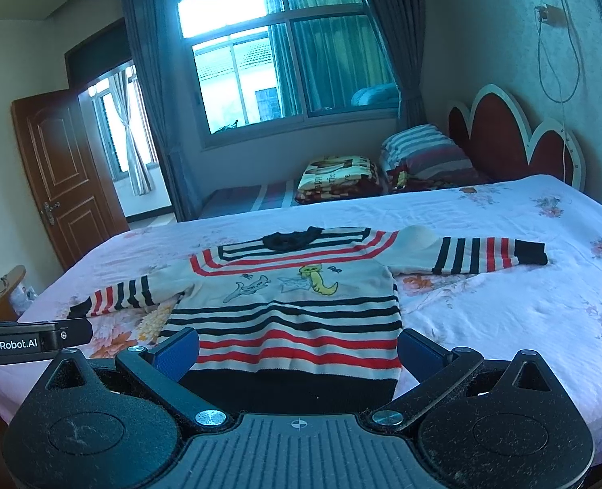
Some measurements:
Point to the small knitted sweater.
=> (288,302)
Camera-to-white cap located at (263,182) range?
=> Not in this picture.
